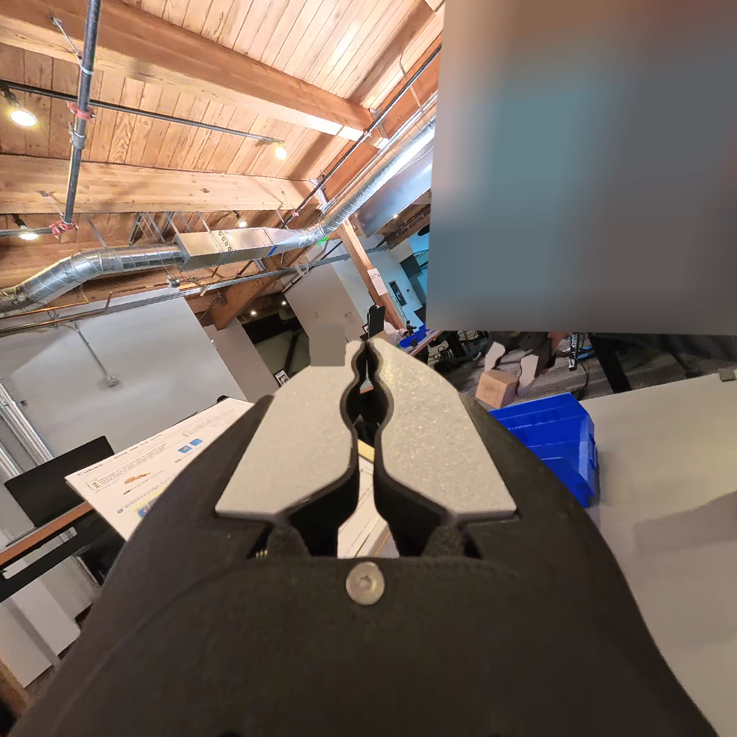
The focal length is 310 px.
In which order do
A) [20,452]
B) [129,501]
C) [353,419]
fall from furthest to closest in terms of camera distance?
[20,452], [129,501], [353,419]

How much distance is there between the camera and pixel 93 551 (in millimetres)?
2059

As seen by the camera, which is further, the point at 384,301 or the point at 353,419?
the point at 384,301

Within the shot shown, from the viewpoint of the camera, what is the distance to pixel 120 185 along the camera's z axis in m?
2.674

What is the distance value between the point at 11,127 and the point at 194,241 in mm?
1306

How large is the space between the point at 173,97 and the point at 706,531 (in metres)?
3.634

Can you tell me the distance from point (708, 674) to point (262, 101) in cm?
340.4

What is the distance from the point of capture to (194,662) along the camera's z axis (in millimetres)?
41

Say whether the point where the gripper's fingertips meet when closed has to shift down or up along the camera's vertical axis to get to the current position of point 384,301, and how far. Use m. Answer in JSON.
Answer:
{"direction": "up", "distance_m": 1.055}

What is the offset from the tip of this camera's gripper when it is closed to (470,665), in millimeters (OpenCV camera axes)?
(13, 50, -102)

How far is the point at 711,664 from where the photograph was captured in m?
0.277

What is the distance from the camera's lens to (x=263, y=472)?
0.071m

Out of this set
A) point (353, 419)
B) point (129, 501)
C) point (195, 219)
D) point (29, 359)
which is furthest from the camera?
point (195, 219)

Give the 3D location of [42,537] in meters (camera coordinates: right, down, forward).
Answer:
(-1.088, 0.564, 1.032)

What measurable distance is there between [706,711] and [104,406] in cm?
476.2

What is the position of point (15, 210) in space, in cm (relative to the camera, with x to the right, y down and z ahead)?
(-252.7, -112.8, 221.4)

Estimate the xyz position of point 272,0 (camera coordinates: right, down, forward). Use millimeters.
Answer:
(-674, -2589, 2176)

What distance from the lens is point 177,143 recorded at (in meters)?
2.827

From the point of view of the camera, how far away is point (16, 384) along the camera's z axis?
10.458 ft

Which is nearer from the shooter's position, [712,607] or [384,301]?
[712,607]

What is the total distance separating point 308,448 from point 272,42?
3.582 metres

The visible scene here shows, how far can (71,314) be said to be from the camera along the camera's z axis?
11.337 feet

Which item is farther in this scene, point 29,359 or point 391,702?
point 29,359

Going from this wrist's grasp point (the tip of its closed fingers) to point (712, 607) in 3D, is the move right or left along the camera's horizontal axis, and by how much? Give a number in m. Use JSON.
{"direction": "right", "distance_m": 0.344}

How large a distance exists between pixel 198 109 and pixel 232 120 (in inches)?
13.71

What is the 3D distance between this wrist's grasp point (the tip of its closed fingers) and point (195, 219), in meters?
4.883

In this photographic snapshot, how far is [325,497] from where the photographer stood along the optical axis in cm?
6.7
